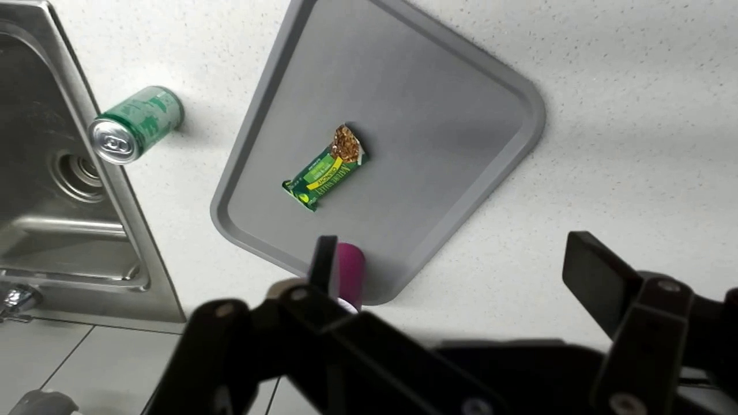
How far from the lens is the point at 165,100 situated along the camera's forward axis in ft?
1.657

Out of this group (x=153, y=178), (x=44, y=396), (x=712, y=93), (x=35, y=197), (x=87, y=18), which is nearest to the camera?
(x=712, y=93)

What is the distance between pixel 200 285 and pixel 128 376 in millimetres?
218

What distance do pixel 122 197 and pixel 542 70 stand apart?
2.029 feet

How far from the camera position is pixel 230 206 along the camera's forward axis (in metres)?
0.618

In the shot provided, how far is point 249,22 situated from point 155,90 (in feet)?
0.494

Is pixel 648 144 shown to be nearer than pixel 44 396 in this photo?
Yes

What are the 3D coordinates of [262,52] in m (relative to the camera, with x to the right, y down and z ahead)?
(-0.123, -0.176, 0.478)

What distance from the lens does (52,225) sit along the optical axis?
2.864 ft

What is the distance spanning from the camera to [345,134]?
50.3cm

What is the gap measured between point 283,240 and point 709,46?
1.807 feet

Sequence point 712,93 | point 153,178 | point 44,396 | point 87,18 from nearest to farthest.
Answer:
point 712,93 → point 87,18 → point 153,178 → point 44,396

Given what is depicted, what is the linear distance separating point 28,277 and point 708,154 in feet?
3.635

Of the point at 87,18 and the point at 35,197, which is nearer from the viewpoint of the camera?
the point at 87,18

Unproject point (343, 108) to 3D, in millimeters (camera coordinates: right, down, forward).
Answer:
(-34, -117, 497)

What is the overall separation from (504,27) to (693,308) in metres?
0.375

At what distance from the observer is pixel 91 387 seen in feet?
2.436

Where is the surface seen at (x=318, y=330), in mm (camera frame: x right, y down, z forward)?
(-12, 29, 99)

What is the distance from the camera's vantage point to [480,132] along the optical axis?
1.601 feet

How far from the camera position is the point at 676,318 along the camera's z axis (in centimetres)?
9.7

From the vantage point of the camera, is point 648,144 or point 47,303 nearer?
point 648,144

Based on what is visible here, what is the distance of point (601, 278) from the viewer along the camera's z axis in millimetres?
137

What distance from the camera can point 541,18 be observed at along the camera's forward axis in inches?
16.24
